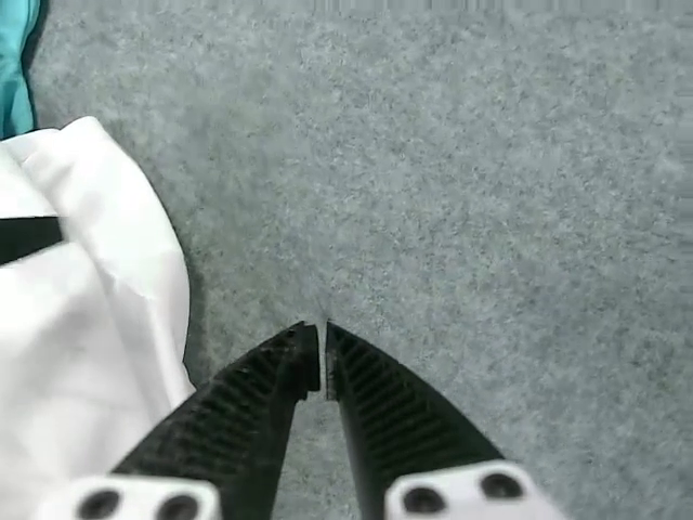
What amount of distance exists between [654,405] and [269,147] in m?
0.257

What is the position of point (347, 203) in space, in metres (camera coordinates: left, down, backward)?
(-0.004, -0.029, -0.281)

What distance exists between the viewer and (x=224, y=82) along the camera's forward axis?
11.31 inches

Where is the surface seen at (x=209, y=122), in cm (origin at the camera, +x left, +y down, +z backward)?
(7.6, -7.6, -28.6)

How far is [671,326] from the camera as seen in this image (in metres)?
0.270

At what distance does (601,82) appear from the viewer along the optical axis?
27.9 centimetres

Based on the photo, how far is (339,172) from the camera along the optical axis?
282 mm

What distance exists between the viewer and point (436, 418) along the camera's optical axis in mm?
94

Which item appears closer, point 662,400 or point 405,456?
point 405,456

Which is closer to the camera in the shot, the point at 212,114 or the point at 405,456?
the point at 405,456

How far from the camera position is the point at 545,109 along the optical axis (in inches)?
11.02

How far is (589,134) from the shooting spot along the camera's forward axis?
278 mm

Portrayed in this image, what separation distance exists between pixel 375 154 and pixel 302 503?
0.653ft

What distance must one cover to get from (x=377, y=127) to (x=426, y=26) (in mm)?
65

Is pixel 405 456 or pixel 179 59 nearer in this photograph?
pixel 405 456

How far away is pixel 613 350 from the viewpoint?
27.0 centimetres

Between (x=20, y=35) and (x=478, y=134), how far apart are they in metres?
0.256

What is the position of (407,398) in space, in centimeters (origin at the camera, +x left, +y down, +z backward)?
(-1.4, 3.0, -10.1)

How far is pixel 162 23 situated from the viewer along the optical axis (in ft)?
0.951

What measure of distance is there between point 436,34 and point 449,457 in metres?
0.259

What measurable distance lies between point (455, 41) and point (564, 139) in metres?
0.084
